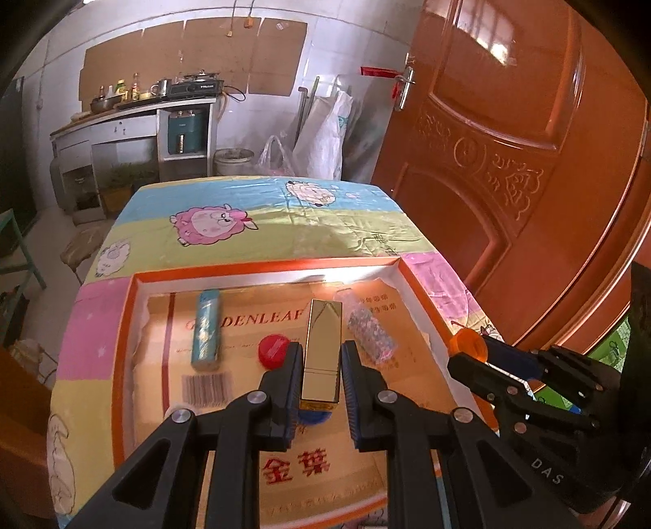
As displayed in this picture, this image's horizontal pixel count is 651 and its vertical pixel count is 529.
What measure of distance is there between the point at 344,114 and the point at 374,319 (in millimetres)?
1269

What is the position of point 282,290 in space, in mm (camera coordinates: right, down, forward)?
(-43, 6, 259)

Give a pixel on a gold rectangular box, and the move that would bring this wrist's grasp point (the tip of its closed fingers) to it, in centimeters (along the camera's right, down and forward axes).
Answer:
(322, 346), offset (0.0, -0.4, -0.9)

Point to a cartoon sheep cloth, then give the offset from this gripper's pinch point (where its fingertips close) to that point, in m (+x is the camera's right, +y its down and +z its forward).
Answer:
(252, 220), offset (-0.102, -0.128, 0.215)

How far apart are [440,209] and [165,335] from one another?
2.439ft

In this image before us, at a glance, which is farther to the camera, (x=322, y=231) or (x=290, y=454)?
(x=322, y=231)

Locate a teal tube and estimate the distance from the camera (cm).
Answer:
[206, 331], 19.1 cm

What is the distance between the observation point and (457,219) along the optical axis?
2.021ft

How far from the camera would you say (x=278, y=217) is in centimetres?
35.9

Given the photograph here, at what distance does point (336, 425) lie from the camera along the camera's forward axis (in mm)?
172

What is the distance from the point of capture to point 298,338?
0.222m

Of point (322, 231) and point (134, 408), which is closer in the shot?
point (134, 408)

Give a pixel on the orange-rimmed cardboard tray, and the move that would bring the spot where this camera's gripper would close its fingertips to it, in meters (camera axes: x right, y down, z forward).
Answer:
(122, 326), offset (-0.166, 0.000, 0.025)

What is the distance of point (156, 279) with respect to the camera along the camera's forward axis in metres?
0.206

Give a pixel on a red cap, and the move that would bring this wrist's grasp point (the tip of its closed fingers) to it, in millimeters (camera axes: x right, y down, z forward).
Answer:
[275,351], offset (-38, 18, 59)

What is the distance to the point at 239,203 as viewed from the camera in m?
0.376

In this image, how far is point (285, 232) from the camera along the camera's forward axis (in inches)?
13.29

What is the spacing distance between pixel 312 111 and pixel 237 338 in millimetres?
1509

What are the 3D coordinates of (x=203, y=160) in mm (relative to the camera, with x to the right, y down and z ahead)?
(-753, -780, 1295)

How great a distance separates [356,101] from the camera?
1.434m

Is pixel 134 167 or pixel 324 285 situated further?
pixel 134 167

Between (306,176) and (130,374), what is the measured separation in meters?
1.325

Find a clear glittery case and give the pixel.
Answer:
[370,335]
